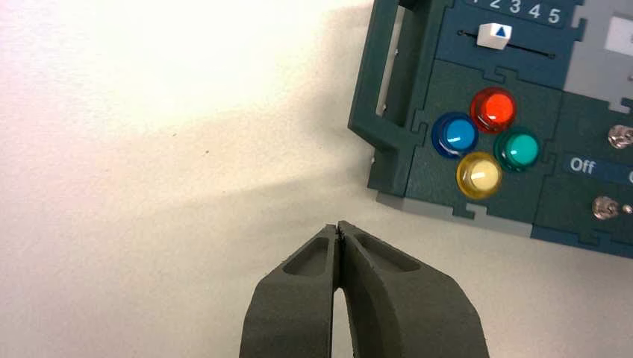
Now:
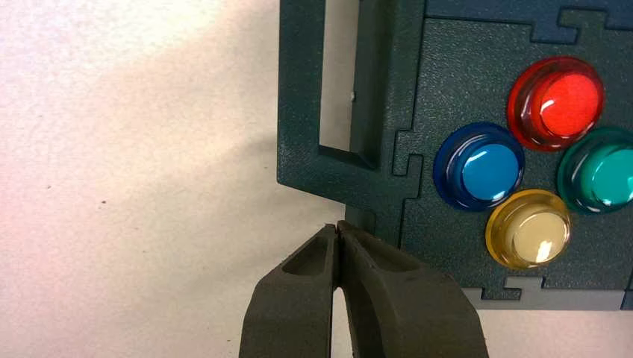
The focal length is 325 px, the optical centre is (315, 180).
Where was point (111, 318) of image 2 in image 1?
[193, 239]
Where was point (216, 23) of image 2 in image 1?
[319, 56]
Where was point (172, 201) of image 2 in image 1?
[262, 159]
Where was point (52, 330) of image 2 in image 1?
[148, 240]
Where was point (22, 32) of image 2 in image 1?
[204, 40]
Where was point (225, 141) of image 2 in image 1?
[307, 126]
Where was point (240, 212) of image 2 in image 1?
[306, 176]
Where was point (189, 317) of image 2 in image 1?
[250, 249]
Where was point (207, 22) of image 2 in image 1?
[313, 54]
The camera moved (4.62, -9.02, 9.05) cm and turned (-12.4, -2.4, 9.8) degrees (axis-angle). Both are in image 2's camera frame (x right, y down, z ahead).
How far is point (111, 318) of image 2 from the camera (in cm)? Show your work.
In image 1: (193, 239)
Lens distortion: small
Corrected for the turn = (193, 239) rotated by (12.4, 2.4, -9.8) degrees = (216, 186)
Shift in y = 186 - 318 = -132 px
Pixels from centre = 186 - 180 = 6 px
Depth = (focal length * move down - pixels from centre * move ahead) / shift = (325 * (-9.02) - 6 * 9.05) / (-132) = (-2931.5 - 54.3) / (-132) = -2985.8 / (-132) = 22.6 cm
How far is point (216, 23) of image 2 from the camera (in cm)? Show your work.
In image 1: (319, 56)
Lens distortion: small
Corrected for the turn = (319, 56) rotated by (12.4, 2.4, -9.8) degrees = (304, -33)
Shift in x = 304 - 216 = 88 px
Pixels from centre = 304 - 315 = -11 px
Depth = (focal length * move right - pixels from centre * move ahead) / shift = (325 * 4.62 - (-11) * 9.05) / 88 = (1501.5 - (-99.55)) / 88 = 1601.05 / 88 = 18.2 cm
